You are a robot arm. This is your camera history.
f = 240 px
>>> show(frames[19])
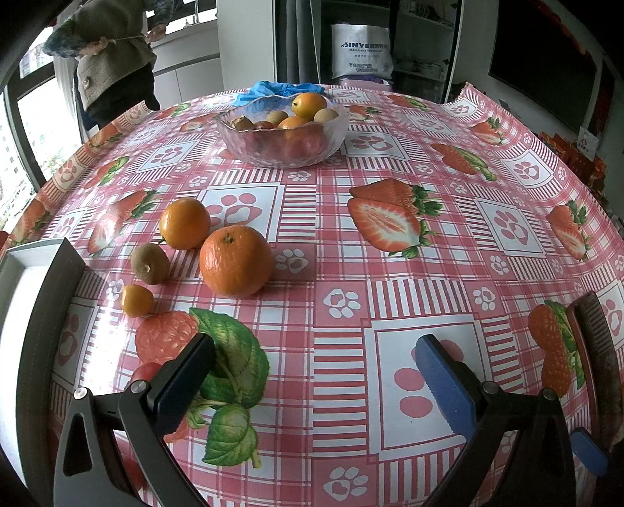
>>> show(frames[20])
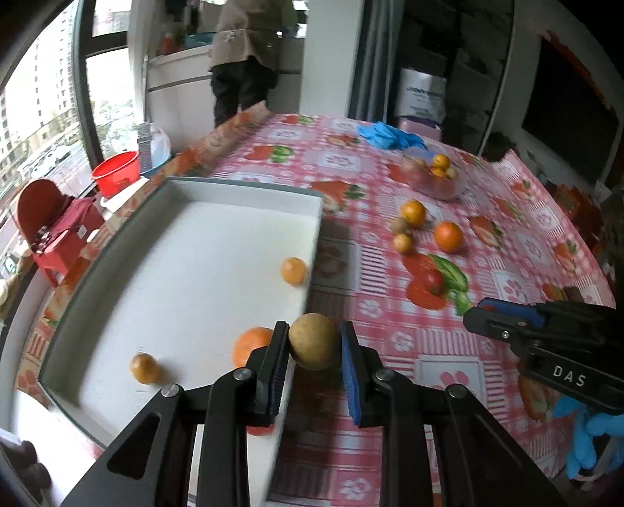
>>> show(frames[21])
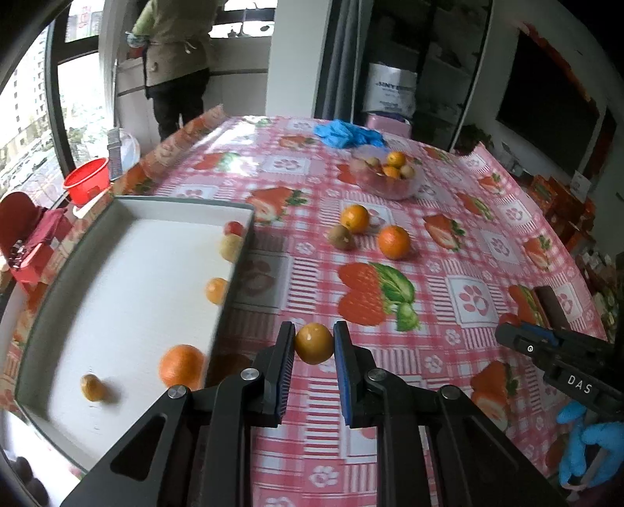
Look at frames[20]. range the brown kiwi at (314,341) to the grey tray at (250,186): 21.6 cm
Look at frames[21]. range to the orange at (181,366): 13.0 cm
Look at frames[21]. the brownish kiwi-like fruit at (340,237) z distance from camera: 25.1 cm
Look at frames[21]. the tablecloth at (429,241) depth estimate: 29.8 cm
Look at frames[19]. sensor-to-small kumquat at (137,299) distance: 10.8 cm
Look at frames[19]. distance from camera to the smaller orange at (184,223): 12.8 cm
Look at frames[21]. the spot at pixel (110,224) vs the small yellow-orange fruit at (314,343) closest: the small yellow-orange fruit at (314,343)
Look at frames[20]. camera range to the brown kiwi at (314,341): 10.0 cm
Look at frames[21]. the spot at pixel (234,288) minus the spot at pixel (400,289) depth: -3.2 cm
